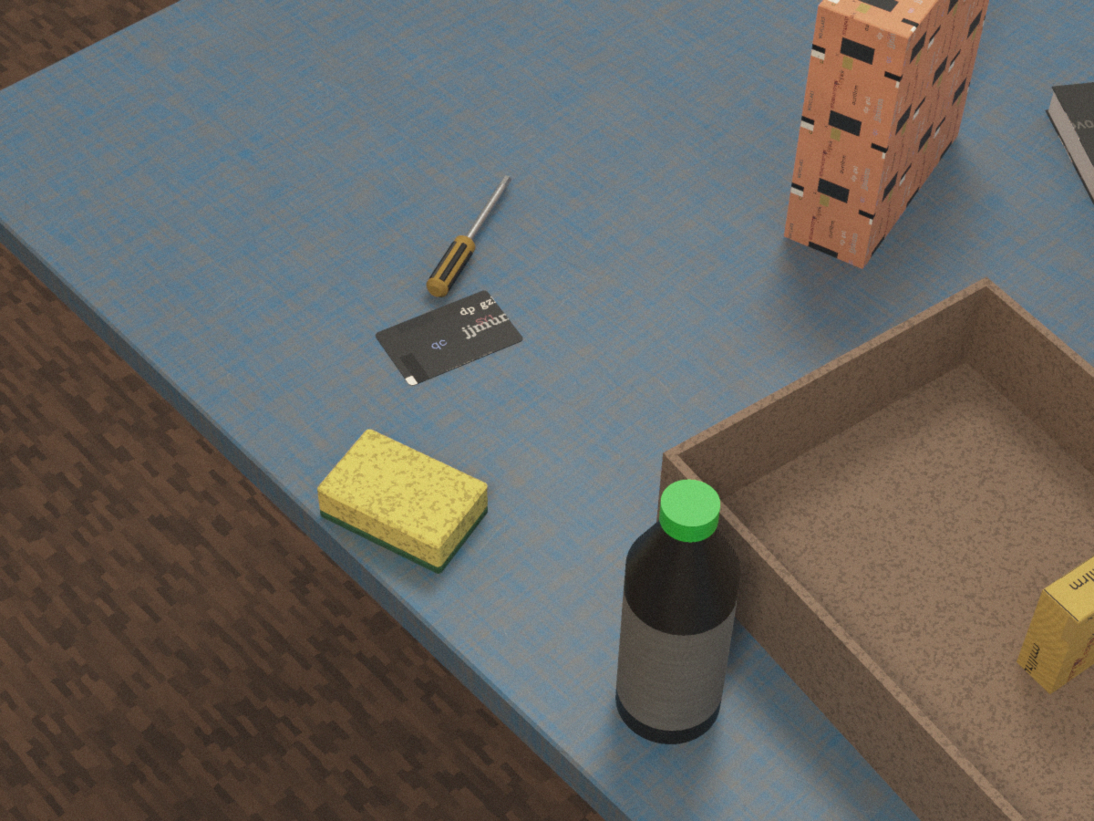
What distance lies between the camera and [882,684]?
1017mm

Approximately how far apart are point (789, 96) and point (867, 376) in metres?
0.333

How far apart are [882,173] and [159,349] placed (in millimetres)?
494

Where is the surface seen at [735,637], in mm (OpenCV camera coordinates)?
(111, 134, 1125)

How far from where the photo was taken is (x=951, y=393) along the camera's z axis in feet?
4.099

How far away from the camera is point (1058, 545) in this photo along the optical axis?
116.9cm

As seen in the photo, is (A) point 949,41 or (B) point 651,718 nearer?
(B) point 651,718

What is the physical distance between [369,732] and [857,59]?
104.2cm

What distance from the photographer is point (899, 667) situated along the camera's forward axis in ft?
3.640

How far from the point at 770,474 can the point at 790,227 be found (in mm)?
219

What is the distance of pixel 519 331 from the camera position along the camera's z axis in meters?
1.285

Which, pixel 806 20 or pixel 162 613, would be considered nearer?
pixel 806 20

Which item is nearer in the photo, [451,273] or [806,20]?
[451,273]

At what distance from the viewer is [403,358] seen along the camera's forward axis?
126.6 cm

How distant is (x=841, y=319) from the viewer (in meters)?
1.296

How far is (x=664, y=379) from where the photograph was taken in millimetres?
1258

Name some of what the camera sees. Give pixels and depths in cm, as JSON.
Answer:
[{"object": "screwdriver", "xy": [462, 248], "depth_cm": 131.3}, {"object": "sponge", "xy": [403, 500], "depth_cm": 115.2}]

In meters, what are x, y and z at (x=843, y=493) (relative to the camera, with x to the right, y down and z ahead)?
(0.186, 0.052, 1.193)
